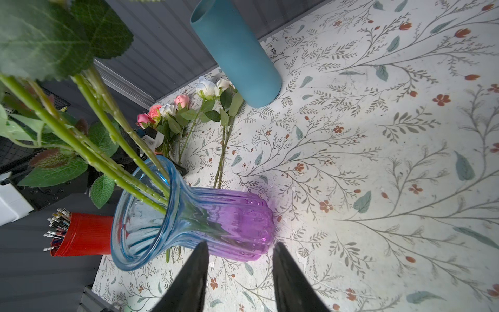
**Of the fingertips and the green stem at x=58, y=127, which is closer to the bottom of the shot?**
the fingertips

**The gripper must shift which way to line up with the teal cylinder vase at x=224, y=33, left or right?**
left

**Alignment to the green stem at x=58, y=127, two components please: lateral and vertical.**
left by 10.4 cm, up by 5.4 cm

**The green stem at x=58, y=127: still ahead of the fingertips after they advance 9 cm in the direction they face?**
no

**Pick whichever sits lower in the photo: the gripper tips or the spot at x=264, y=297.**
the spot at x=264, y=297

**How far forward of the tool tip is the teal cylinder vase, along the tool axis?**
about 27.8 cm

